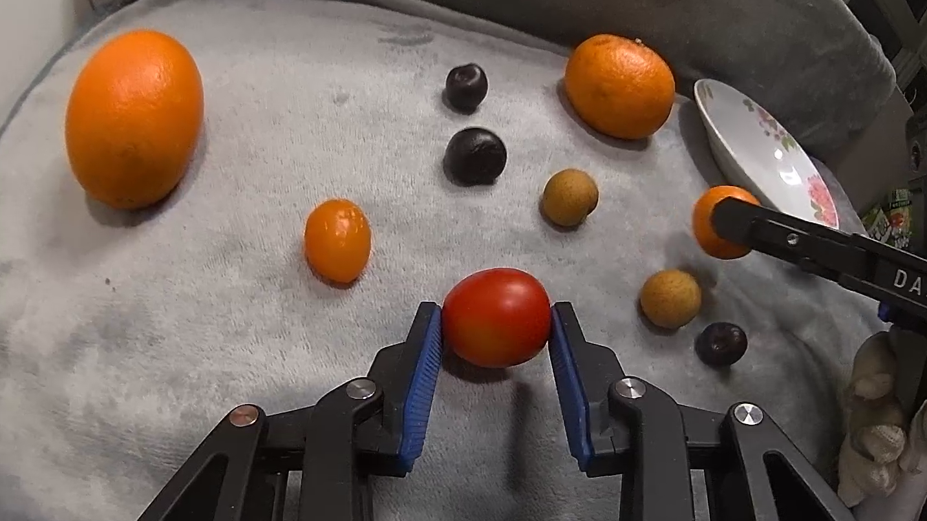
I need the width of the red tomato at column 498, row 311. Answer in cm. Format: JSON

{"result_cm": 3.2}

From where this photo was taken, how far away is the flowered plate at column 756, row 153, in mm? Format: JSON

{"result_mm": 316}

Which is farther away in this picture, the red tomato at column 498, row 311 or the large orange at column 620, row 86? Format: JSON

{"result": "large orange"}

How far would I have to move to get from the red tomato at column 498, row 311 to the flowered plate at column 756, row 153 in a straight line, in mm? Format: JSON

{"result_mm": 333}

